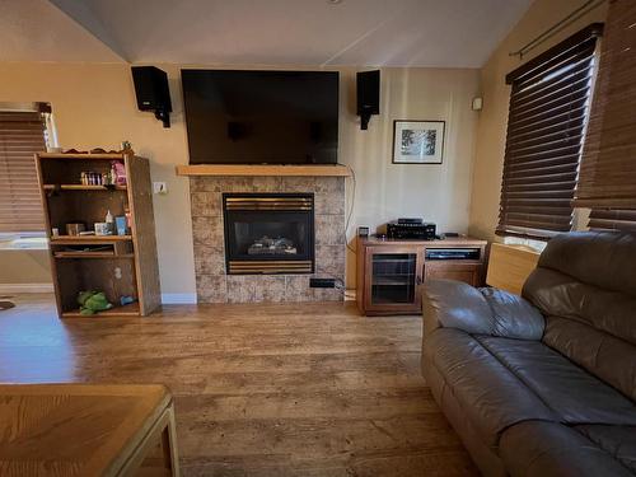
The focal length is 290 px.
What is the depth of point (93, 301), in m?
2.80
